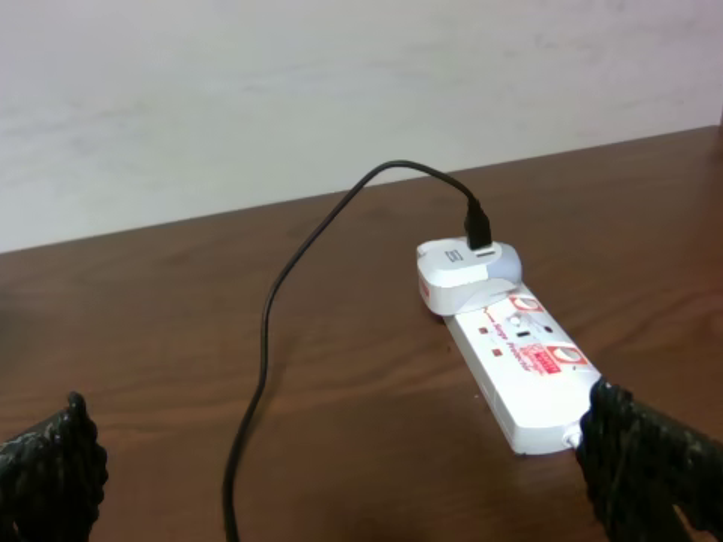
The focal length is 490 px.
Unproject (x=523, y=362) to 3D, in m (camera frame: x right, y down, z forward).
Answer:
(0.096, 0.054, 0.297)

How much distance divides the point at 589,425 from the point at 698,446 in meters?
0.023

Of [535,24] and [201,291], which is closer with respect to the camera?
[201,291]

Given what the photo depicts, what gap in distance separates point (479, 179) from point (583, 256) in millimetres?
198

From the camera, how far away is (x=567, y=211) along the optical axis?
1.660ft

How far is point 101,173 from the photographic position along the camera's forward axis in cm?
56.0

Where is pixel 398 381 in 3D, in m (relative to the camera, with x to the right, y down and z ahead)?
(0.024, 0.075, 0.333)

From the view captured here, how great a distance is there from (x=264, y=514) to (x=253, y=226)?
1.190 ft

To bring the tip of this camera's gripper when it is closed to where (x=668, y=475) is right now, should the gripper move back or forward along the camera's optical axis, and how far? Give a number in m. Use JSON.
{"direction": "back", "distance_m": 0.023}

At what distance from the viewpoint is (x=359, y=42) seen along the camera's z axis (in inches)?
21.08

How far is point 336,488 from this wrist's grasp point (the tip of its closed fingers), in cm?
19.4

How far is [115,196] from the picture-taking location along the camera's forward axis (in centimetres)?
57.6

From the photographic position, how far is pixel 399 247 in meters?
0.484

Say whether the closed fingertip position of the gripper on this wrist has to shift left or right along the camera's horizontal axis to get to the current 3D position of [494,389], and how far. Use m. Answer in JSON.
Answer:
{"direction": "right", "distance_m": 0.083}

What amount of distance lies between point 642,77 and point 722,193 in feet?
0.630

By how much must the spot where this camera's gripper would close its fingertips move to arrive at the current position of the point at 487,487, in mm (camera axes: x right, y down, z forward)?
(72, 79, 166)

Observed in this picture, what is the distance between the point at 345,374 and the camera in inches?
13.54

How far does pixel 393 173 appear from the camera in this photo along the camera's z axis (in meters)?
0.625

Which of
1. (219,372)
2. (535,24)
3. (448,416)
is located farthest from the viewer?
(535,24)

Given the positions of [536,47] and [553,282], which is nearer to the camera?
[553,282]

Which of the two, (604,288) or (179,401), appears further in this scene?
(604,288)

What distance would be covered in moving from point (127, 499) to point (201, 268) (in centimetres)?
25.9

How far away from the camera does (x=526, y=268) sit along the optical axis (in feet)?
1.406

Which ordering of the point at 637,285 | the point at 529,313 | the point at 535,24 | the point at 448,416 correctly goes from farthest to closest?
the point at 535,24, the point at 637,285, the point at 529,313, the point at 448,416

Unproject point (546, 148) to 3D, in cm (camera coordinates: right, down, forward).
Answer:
(23.4, -15.7, 63.7)

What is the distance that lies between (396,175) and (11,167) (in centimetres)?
46.0

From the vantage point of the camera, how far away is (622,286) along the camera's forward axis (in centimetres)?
39.3
